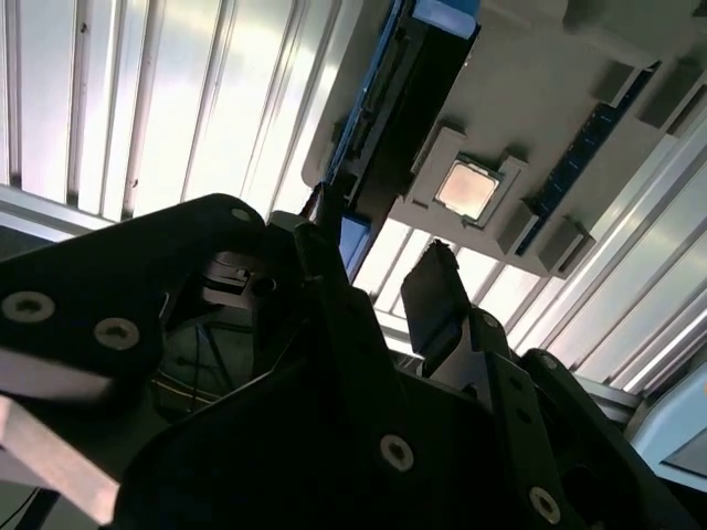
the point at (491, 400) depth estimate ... 8.7 cm
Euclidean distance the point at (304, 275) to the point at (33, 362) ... 5.4 cm
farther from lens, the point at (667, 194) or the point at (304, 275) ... The point at (667, 194)
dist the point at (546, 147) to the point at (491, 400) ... 24.2 cm
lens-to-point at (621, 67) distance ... 24.8 cm
